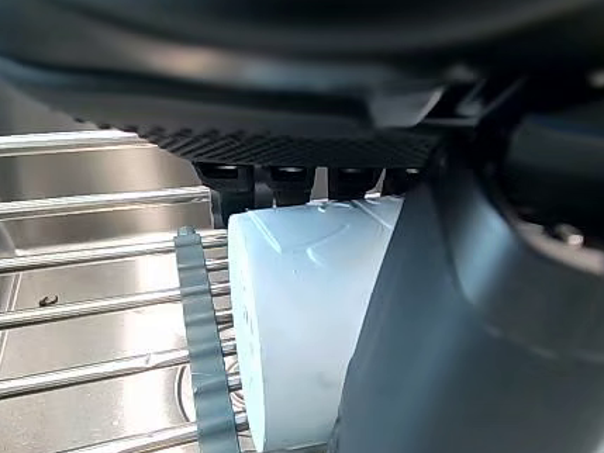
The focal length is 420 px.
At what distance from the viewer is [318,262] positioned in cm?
9.2

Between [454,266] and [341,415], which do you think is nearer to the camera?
[454,266]

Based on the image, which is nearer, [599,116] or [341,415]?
[599,116]

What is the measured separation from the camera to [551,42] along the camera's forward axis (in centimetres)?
4.4

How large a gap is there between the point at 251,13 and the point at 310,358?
0.066m

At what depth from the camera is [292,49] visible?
4.6 centimetres

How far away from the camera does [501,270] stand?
0.043 metres

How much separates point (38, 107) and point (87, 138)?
10.2 centimetres

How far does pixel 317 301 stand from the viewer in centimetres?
8.8

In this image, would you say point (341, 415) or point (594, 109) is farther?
point (341, 415)

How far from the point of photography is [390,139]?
63 mm

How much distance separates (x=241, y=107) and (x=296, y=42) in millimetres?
12

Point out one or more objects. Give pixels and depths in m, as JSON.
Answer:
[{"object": "cup", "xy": [293, 322], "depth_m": 0.087}]

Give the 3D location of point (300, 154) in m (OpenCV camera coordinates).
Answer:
(0.000, -0.012, 0.074)

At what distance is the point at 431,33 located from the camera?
0.043 m

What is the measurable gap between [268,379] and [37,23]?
7.0 cm

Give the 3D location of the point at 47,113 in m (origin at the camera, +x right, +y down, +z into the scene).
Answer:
(-0.179, -0.079, 0.309)

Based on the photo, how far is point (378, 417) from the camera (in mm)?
62
